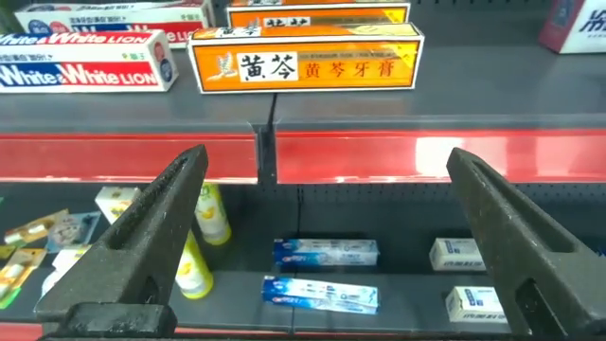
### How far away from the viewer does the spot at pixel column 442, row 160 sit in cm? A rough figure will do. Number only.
24

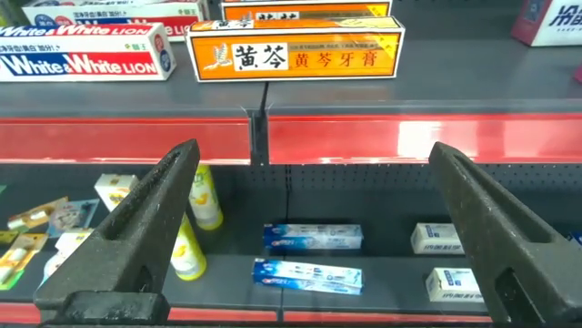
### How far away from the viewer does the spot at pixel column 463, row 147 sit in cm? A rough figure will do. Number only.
25

